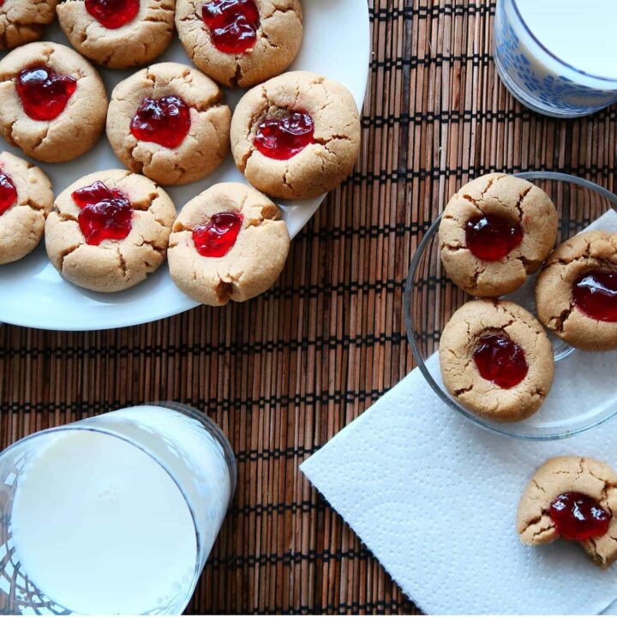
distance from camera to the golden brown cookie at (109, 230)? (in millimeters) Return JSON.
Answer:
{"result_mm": 429}
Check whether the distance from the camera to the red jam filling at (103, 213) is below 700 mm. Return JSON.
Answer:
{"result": true}
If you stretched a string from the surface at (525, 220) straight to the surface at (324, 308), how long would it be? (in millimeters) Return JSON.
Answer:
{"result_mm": 92}
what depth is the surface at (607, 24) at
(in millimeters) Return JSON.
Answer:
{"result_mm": 427}
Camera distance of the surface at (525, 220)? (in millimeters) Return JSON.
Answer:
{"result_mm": 423}
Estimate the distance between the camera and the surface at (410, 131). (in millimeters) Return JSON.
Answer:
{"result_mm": 458}
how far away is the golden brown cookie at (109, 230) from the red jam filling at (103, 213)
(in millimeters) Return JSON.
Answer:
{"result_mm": 7}
